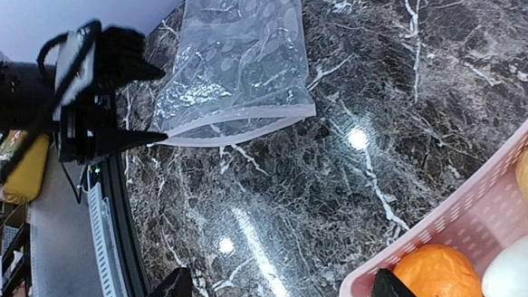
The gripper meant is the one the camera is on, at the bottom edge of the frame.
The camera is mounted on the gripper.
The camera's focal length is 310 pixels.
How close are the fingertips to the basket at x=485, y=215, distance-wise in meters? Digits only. 0.228
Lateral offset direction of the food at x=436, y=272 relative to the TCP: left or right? right
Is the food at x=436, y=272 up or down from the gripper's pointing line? down
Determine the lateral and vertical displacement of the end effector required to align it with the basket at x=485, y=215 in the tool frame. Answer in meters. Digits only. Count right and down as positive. 0.181, 0.082
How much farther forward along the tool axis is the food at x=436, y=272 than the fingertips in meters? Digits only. 0.063
